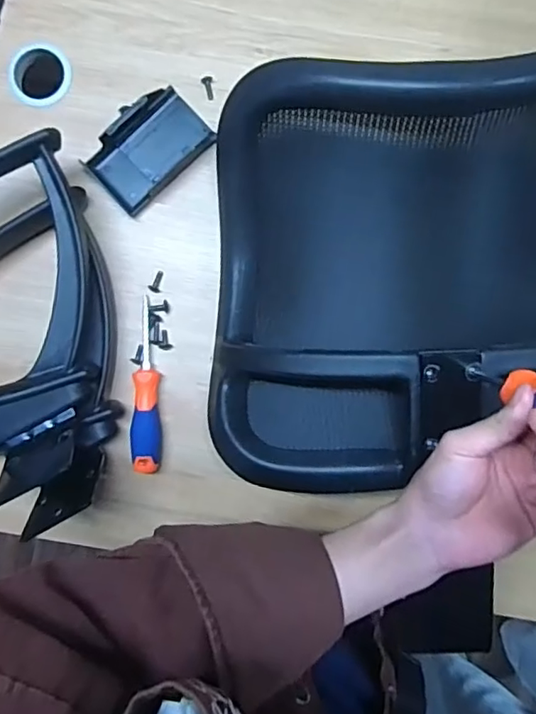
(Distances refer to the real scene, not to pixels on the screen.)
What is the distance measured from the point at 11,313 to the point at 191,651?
42.5cm

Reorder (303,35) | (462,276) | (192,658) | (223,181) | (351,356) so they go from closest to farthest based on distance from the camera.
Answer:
(192,658) → (351,356) → (223,181) → (303,35) → (462,276)

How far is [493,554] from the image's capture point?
14.61 inches

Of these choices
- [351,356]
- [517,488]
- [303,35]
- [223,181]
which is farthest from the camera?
[303,35]

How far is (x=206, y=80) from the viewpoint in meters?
0.59

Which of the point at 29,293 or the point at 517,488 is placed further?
the point at 29,293

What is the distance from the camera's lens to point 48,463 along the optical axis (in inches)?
20.05

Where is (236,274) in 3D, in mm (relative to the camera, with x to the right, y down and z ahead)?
(-34, -88, 579)

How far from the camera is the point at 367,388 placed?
1.863 ft

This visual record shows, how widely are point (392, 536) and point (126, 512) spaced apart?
34.3 cm

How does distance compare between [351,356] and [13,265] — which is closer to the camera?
[351,356]

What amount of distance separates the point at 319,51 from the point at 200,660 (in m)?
0.59

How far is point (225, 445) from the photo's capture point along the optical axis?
1.765 feet

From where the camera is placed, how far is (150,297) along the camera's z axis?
1.950 ft

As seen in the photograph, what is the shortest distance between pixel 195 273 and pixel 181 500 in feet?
0.82

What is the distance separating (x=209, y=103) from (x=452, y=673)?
2.891ft

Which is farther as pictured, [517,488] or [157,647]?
[517,488]

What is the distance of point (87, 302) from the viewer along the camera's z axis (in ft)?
1.83

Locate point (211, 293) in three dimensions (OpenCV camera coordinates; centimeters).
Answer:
(-6.2, -7.0, 60.3)

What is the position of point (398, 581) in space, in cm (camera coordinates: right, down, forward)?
(8.4, 14.5, 37.7)

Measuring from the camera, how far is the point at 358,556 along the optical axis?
38.0cm

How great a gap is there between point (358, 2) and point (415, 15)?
0.07m

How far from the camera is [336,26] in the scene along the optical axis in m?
0.60
